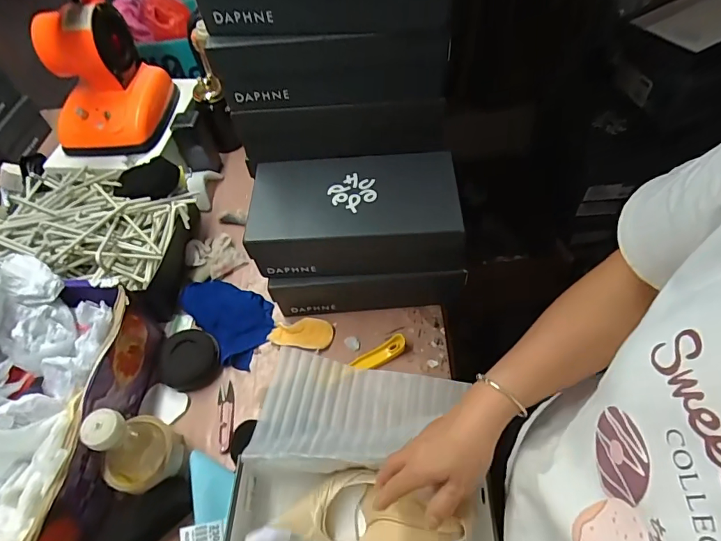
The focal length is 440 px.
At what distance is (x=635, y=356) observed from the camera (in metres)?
0.284

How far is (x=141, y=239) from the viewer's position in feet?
2.409

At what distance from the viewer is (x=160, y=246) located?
2.436 feet

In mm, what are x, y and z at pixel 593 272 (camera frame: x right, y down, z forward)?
(223, 2, 424)

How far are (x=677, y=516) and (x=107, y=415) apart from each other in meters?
0.499

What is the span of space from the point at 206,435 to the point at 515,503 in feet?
1.441

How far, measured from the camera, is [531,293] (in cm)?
119.6

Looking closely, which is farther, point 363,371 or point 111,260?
point 111,260

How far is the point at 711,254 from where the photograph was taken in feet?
0.836

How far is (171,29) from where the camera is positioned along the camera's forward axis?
3.208 ft

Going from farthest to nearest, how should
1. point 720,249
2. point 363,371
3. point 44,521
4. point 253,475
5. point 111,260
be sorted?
point 111,260 > point 363,371 > point 253,475 > point 44,521 > point 720,249

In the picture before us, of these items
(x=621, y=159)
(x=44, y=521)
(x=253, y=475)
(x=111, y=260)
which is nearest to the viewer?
(x=44, y=521)

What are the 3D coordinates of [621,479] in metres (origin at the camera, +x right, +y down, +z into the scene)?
(0.155, 0.124, 0.264)

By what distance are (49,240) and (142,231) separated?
136 mm

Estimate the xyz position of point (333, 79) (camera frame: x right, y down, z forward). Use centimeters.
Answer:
(-3.7, -26.1, 60.7)

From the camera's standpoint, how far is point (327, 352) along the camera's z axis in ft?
2.286

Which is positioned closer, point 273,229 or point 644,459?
point 644,459

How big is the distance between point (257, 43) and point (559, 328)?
1.529 ft

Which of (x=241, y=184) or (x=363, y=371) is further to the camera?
(x=241, y=184)

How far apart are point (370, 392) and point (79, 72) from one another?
2.444ft

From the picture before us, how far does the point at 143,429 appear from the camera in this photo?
55.5 cm

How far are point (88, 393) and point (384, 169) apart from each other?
19.06 inches

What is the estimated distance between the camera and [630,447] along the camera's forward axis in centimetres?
25.7
